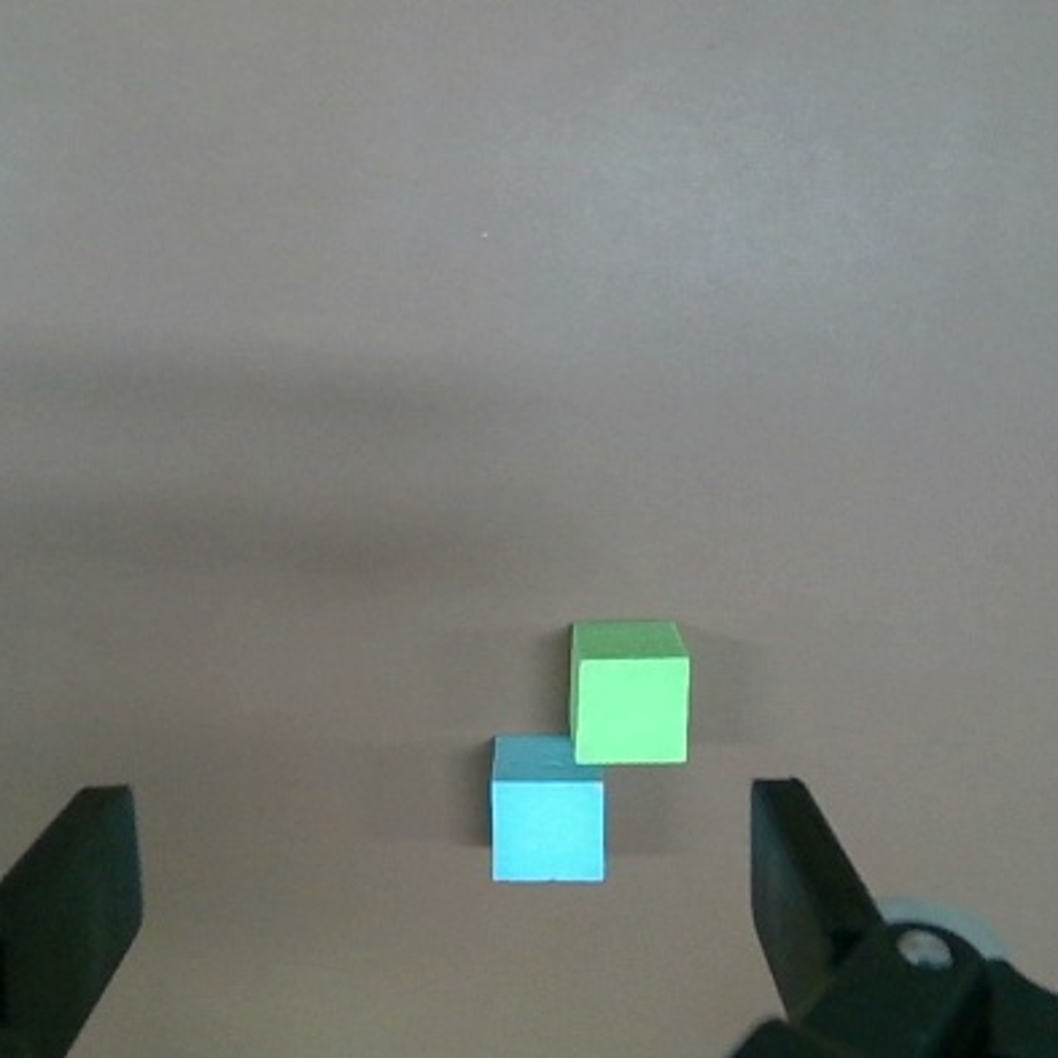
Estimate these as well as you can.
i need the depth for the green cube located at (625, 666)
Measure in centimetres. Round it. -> 55 centimetres.
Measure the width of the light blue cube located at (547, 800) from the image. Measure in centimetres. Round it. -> 6 centimetres.
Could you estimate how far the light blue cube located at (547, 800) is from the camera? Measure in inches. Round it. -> 22 inches.
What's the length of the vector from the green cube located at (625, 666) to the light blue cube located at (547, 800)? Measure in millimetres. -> 88 millimetres.
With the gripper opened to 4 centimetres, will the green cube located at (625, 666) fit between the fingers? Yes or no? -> No.
